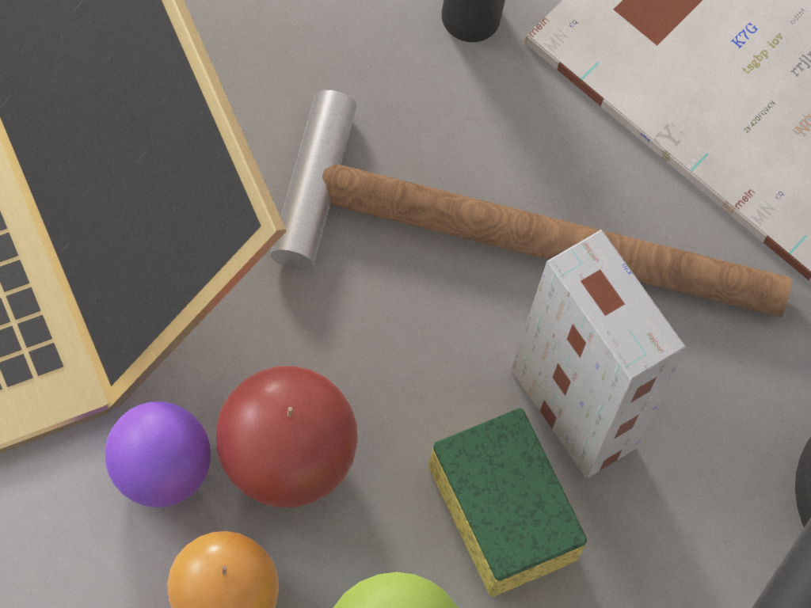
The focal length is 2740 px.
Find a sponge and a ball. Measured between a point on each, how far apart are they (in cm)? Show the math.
Sponge: at (506, 502), depth ≈ 157.3 cm
Ball: at (158, 454), depth ≈ 154.6 cm
Difference in the image plane ≈ 20.0 cm
Depth difference = 157.3 - 154.6 = 2.7 cm
Straight-line distance = √(difference in the image plane² + depth difference²) = √(20.0² + 2.7²) = 20.2 cm
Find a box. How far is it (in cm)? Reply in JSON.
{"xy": [595, 353], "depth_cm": 149.4}
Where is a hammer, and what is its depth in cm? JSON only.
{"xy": [481, 220], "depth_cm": 165.3}
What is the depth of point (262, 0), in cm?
172.5
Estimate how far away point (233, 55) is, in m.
1.709
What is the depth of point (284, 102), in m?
1.699
